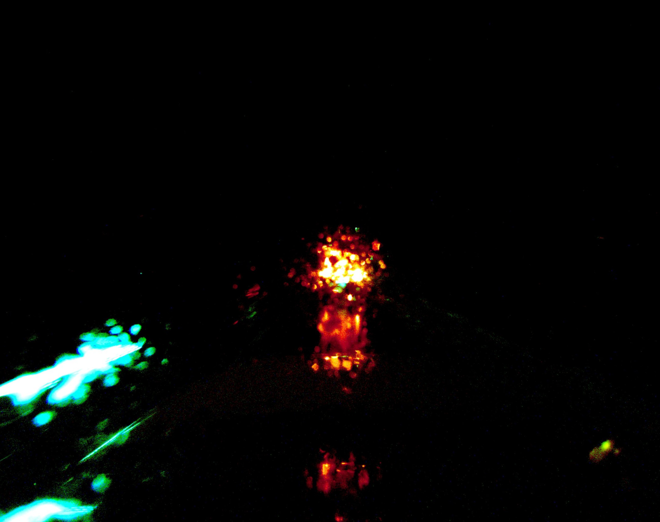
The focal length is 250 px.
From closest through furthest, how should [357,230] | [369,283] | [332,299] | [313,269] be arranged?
[332,299] < [369,283] < [313,269] < [357,230]

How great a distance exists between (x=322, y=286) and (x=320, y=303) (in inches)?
71.0

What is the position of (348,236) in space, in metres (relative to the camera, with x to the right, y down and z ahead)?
(3.39, -5.69, 61.39)

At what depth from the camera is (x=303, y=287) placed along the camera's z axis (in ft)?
47.9

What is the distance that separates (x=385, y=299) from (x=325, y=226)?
54.4 metres

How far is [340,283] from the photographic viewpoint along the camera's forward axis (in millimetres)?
10665

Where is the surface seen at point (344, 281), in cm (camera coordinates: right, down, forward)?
(41, 94, 1066)

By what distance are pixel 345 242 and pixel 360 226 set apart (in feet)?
17.6

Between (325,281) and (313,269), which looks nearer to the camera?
(325,281)

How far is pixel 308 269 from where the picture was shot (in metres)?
47.5

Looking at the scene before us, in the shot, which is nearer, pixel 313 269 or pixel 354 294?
pixel 354 294

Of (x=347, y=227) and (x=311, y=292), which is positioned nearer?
(x=311, y=292)

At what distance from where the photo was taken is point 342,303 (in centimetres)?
1060

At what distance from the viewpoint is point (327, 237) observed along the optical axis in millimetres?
62483

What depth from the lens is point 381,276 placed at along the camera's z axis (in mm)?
20709

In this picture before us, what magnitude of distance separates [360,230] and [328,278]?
168 ft

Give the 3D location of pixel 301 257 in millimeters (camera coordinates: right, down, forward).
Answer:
(-8267, -606, 62515)

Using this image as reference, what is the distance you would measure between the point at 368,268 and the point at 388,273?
818 inches

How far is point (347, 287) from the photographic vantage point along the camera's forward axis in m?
10.7

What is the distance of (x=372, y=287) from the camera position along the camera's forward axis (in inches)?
526

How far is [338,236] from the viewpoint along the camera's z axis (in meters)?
61.9

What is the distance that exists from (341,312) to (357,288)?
1.23 metres

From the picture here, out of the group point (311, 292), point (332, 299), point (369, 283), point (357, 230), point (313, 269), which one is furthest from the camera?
point (357, 230)
